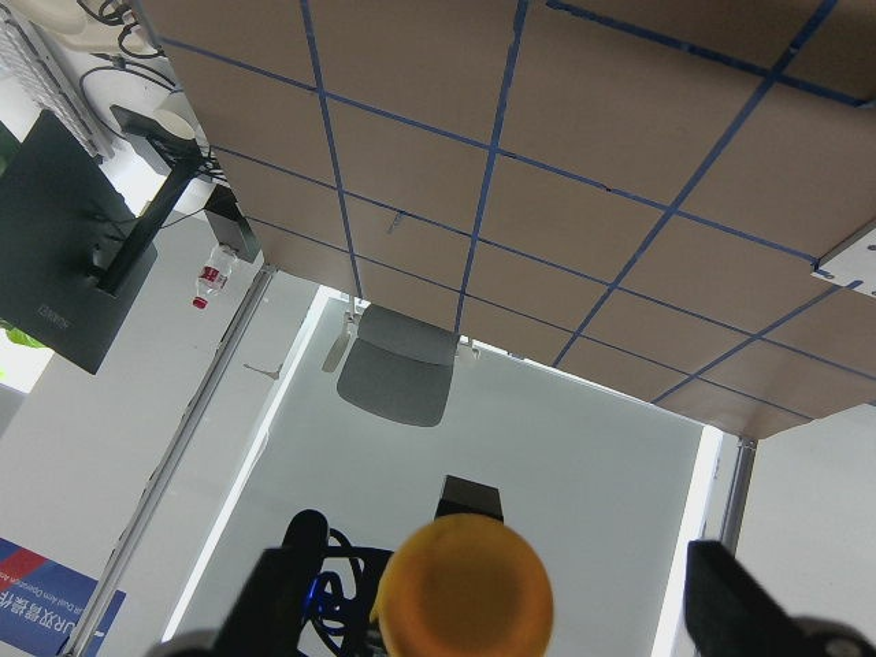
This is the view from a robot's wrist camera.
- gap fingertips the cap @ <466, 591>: 1.0 inches
